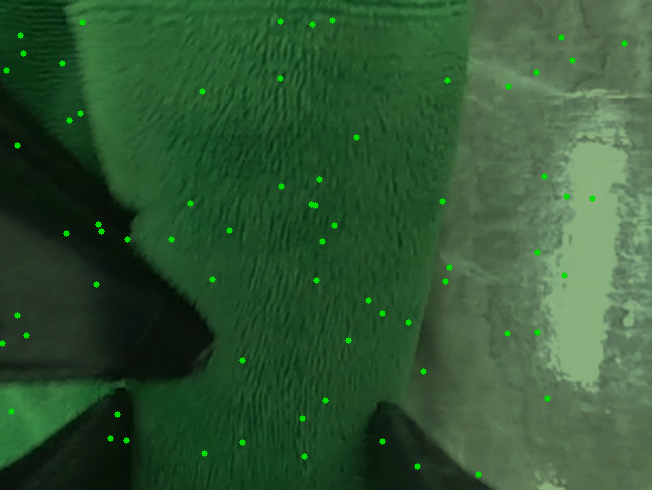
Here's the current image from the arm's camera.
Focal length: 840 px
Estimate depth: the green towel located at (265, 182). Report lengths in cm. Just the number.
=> 12.8
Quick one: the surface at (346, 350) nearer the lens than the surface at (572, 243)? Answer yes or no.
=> yes
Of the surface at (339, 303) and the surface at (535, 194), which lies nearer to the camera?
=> surface at (339, 303)
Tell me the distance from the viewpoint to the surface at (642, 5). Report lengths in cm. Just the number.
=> 15.3
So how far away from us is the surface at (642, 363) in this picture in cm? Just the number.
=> 16.7
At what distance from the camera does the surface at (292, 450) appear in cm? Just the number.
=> 13.8
